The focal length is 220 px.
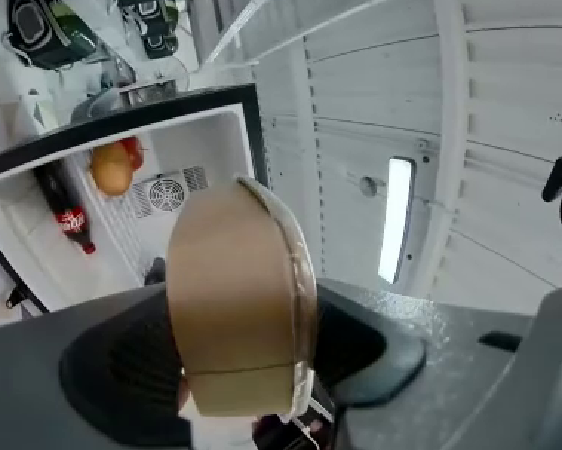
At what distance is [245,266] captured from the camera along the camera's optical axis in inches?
3.66

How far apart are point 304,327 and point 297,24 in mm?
1284

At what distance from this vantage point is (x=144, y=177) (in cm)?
42.1

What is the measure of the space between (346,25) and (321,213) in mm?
2602

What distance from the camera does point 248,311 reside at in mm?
92

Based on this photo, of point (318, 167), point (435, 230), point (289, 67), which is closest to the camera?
point (435, 230)

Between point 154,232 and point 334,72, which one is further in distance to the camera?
point 334,72

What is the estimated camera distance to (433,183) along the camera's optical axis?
1712 mm

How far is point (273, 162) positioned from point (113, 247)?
4.308m

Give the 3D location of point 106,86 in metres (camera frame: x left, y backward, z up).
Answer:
(1.390, -1.213, 1.057)

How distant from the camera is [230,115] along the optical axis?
0.268 m

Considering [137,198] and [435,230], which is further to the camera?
[435,230]

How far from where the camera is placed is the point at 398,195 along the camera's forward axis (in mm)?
1665

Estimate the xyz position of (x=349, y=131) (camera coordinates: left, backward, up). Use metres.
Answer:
(-0.793, -2.350, 1.010)

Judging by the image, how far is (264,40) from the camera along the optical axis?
1170mm

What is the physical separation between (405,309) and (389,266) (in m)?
2.208

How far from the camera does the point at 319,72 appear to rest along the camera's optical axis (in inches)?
90.57

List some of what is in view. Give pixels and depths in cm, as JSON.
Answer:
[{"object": "dark cola bottle", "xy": [65, 219], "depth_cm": 33.5}]
